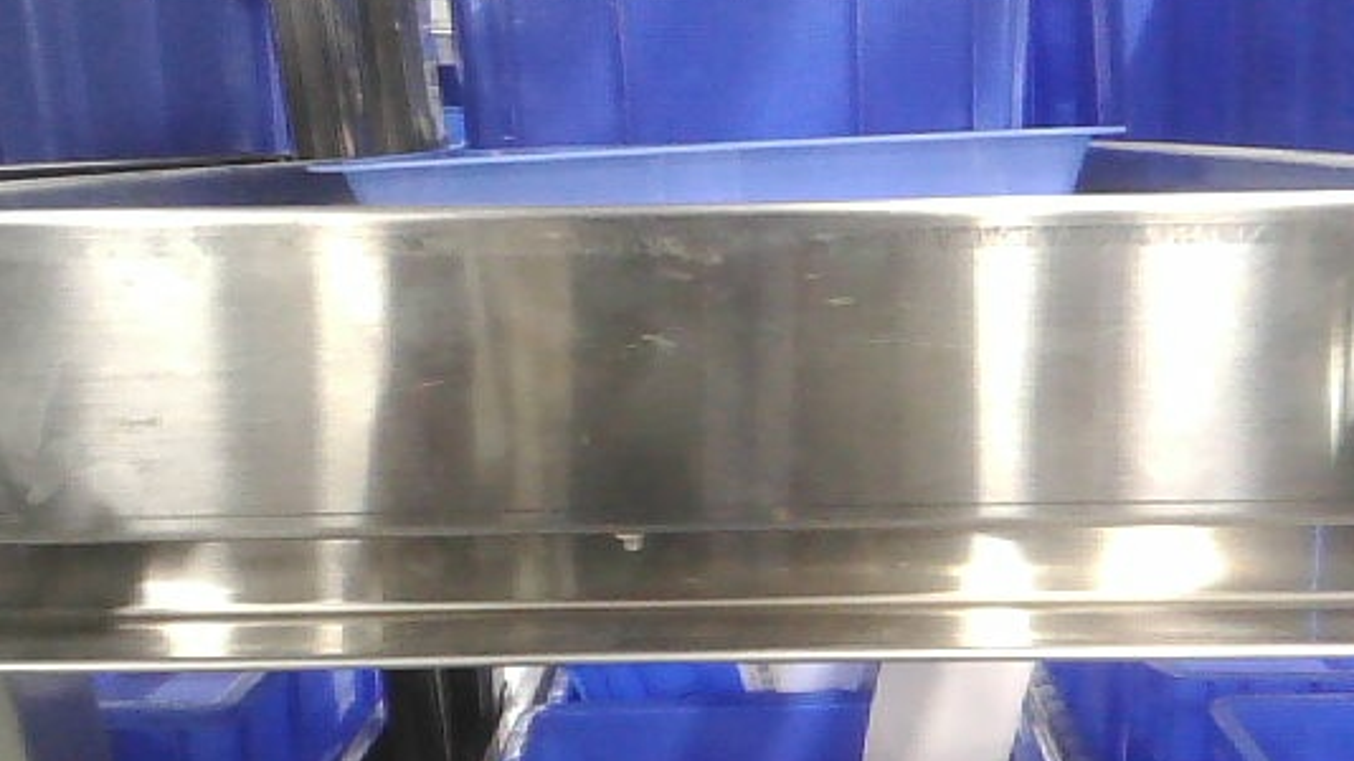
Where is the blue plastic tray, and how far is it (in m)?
(936, 166), 0.491 m
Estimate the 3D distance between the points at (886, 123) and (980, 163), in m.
0.263
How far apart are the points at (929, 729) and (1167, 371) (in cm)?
62.0
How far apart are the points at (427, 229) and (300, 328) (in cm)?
3.4
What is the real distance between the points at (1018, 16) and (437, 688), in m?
0.836
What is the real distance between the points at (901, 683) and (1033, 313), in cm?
63.3
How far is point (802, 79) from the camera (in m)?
0.735
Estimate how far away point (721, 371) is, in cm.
25.8
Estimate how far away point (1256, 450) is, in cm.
26.2
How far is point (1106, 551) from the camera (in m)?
0.299
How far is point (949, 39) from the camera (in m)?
0.724
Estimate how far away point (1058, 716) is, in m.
1.242
